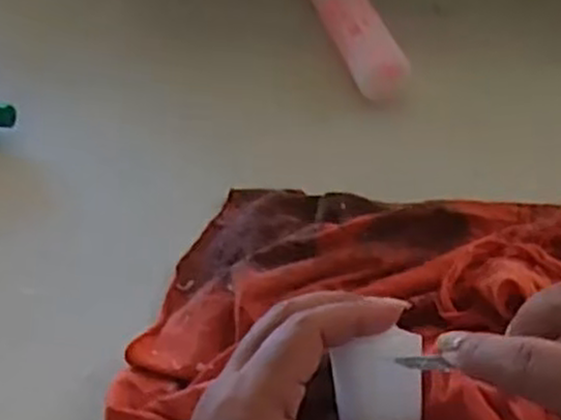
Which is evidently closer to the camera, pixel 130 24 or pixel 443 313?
pixel 443 313

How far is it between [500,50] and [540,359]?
1.133 ft

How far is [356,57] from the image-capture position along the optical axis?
50.6 centimetres

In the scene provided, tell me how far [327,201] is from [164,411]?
13.8 centimetres

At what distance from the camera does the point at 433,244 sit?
42.0cm

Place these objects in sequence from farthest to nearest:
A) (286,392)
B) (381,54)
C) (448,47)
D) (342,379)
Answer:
(448,47), (381,54), (342,379), (286,392)

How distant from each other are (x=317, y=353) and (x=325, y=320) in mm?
14

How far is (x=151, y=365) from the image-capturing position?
374mm

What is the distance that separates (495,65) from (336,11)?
0.372 ft

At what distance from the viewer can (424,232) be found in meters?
0.419

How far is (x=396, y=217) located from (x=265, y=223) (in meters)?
0.070

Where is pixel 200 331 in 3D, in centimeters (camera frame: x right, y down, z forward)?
(-3.8, 5.8, 38.4)

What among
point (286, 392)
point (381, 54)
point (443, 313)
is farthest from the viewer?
point (381, 54)

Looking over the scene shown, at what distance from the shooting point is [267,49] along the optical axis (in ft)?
1.866

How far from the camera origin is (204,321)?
0.388m

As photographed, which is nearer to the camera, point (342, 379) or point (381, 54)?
point (342, 379)

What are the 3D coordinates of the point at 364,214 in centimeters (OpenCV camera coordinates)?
(4.3, 0.2, 41.1)

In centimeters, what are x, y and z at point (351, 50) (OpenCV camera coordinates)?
(4.5, -10.1, 51.0)

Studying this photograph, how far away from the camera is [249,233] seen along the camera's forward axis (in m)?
0.432

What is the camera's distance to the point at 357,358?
32.3 centimetres

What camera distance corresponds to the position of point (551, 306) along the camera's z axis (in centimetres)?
27.3

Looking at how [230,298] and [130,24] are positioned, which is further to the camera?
[130,24]

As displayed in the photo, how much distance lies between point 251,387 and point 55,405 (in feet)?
0.421
